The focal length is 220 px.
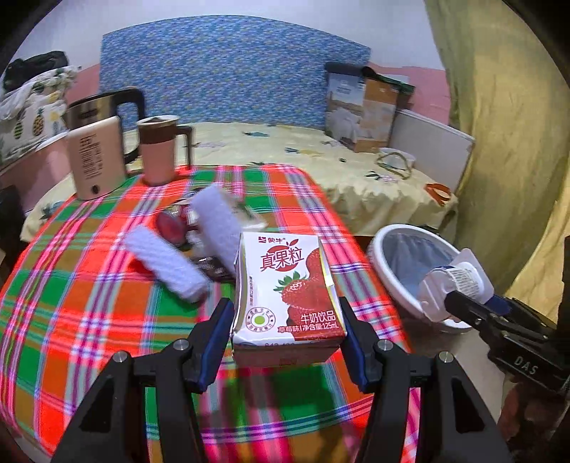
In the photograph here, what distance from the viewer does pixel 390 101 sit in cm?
103.1

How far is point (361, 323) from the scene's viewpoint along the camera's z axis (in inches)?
3.57

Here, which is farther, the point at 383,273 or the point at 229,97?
the point at 229,97

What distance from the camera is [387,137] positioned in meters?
1.225

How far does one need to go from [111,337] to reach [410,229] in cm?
49.5

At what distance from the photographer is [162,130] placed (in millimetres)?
324

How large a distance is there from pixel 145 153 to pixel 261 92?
3.953ft

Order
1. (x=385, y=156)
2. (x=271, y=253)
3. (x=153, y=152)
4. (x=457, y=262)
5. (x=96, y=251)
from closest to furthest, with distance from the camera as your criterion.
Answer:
(x=271, y=253), (x=457, y=262), (x=96, y=251), (x=153, y=152), (x=385, y=156)

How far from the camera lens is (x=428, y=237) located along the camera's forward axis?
1.250ft

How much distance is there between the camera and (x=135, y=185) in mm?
374

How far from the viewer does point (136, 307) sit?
181 mm

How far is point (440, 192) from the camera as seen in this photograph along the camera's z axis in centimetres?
82.2

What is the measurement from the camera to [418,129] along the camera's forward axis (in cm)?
102.7

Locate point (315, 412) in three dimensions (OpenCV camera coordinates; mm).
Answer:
(26, 130, 135)

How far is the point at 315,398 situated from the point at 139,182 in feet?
1.603

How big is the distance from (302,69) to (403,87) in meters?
0.685

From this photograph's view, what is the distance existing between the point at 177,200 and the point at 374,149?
131.4cm

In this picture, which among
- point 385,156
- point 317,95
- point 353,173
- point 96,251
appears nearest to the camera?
point 96,251

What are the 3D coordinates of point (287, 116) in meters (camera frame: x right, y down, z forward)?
(0.039, -0.914, 1.355)

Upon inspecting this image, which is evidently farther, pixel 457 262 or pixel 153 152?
pixel 153 152

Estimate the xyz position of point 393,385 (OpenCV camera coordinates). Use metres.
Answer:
(0.035, 0.044, 0.053)

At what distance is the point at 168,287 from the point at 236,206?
123 mm

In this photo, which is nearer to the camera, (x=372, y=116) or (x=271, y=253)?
(x=271, y=253)
